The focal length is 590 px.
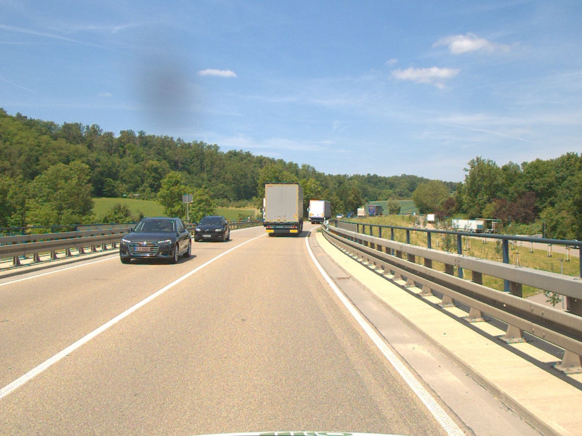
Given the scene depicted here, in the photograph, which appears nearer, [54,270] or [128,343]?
[128,343]

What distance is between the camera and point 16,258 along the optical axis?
54.4 ft

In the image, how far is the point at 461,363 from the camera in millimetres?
6295

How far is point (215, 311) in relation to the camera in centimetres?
956

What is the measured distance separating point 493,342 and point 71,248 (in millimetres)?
16419

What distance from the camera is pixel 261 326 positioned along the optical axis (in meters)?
8.37

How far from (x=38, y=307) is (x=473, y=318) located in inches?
276

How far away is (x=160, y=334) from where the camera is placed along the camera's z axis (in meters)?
7.67

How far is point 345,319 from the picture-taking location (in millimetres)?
9092

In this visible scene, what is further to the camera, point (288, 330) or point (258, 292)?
point (258, 292)

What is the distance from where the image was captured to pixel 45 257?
20026 mm

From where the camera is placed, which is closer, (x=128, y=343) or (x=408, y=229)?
(x=128, y=343)

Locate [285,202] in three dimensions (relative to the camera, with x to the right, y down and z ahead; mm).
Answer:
(-386, -1088, 43352)

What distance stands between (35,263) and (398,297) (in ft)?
38.0

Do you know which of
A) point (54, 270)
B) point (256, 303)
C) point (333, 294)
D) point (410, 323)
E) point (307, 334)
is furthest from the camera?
point (54, 270)

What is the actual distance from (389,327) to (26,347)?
4.81 meters

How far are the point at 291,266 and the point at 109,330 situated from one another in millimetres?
11167

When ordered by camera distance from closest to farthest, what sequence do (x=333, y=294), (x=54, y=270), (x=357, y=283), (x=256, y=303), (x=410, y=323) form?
(x=410, y=323)
(x=256, y=303)
(x=333, y=294)
(x=357, y=283)
(x=54, y=270)

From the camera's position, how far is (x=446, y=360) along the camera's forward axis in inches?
254

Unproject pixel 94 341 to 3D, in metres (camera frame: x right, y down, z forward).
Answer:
(-2.41, 1.45, 7.17)

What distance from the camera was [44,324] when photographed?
27.1ft

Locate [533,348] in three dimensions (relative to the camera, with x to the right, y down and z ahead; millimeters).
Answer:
(2630, 1350, 6466)

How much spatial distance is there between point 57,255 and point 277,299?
11295mm
